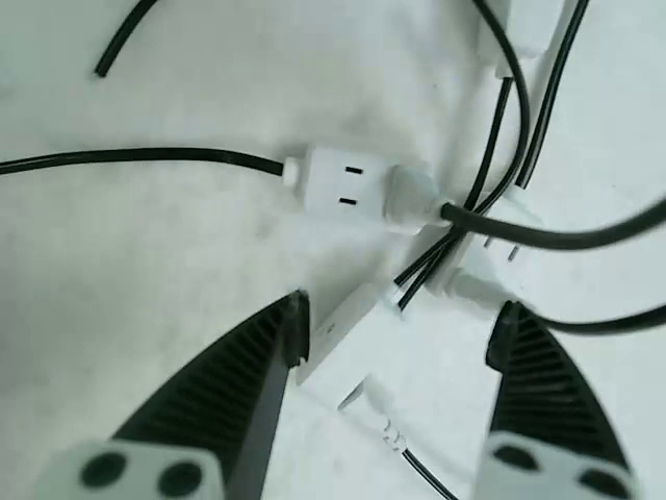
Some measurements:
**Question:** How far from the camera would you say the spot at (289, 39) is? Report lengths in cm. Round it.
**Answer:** Somewhere near 19 centimetres.

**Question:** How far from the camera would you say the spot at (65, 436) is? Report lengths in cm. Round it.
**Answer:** Somewhere near 22 centimetres.

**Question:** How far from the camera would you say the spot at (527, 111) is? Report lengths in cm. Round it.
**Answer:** Somewhere near 20 centimetres.

